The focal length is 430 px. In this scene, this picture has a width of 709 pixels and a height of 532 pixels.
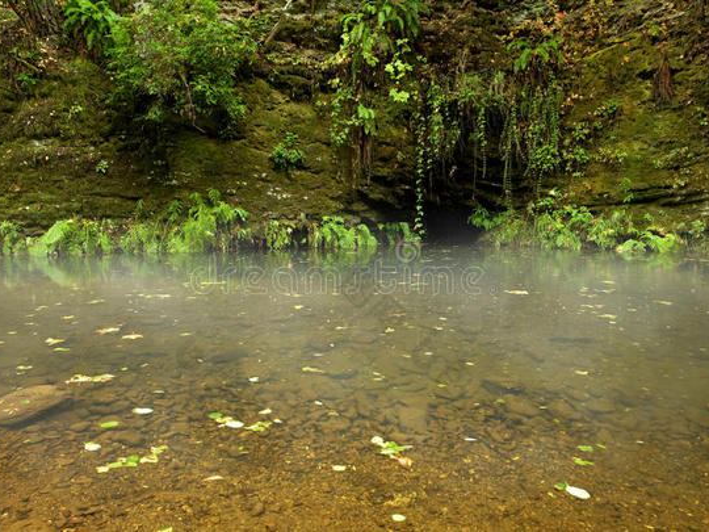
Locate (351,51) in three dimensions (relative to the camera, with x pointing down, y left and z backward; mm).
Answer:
(-4794, 82, -9595)

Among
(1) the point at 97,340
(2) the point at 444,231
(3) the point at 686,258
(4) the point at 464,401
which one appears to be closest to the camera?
(4) the point at 464,401

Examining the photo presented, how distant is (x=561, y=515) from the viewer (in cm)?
148

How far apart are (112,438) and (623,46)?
12402 millimetres

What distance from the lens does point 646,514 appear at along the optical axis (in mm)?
1485

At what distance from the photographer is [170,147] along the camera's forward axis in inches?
361

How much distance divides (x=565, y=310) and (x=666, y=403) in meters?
2.03

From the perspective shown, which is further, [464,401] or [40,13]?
[40,13]

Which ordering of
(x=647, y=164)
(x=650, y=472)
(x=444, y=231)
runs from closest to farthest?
(x=650, y=472), (x=647, y=164), (x=444, y=231)

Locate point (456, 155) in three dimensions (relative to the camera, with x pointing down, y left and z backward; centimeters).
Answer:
(-268, -246, -1047)

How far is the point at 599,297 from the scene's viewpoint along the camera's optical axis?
4804mm

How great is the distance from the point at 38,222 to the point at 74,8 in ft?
14.7

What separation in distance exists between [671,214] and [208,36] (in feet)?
32.6

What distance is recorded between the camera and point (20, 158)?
842 centimetres

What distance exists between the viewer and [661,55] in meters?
9.49

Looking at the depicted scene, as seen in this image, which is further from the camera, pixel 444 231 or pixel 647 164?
pixel 444 231

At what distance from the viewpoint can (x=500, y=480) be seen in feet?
5.51

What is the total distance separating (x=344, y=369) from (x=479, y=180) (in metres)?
9.12

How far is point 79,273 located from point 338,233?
5.18 meters

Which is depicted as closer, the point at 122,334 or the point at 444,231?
the point at 122,334

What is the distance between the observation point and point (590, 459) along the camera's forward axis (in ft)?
5.94

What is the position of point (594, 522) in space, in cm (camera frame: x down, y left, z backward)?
(86, -80, -145)

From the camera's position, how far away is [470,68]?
10505mm
